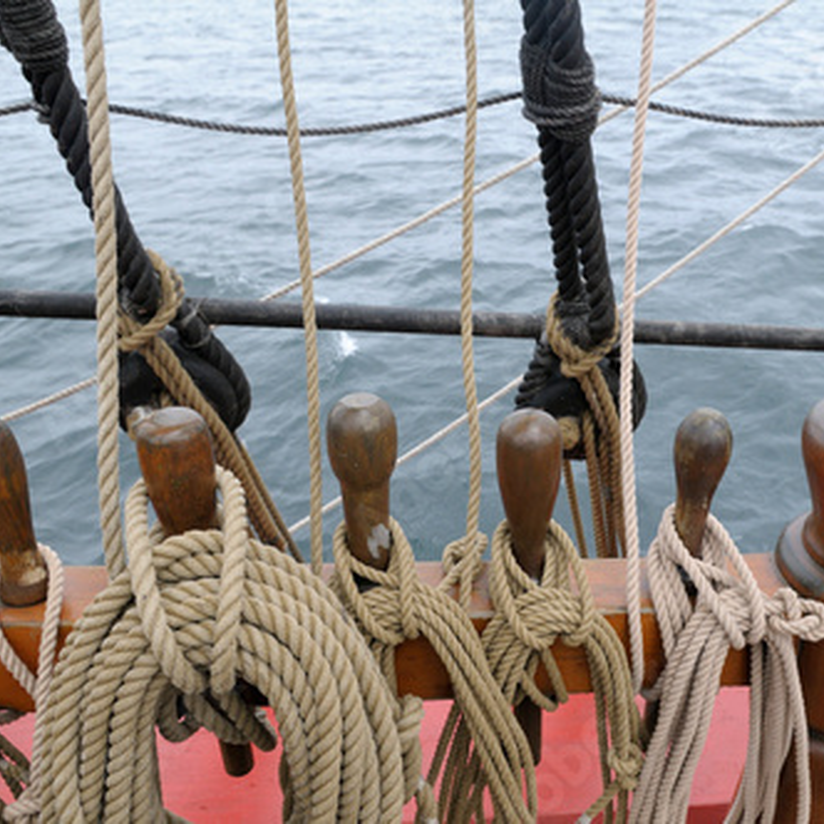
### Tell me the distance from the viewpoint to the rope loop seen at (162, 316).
191.2 centimeters

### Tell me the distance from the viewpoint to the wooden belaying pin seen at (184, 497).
131.4 centimeters

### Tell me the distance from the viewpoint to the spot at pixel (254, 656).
127.6 centimeters

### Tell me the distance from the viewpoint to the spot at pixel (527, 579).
145.0 centimeters

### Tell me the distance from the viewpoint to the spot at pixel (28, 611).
139.8 centimeters

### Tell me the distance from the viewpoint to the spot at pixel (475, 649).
141.6 centimeters

